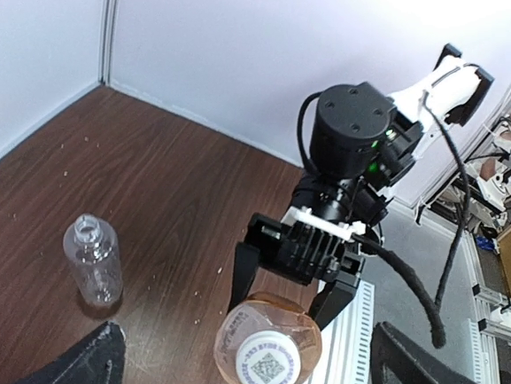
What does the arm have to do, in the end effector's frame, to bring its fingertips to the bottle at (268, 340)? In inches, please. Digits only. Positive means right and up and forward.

0.4, -1.0, 0.7

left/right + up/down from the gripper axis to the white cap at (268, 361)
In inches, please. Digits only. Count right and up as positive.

0.4, -1.2

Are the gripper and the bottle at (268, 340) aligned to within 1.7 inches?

yes

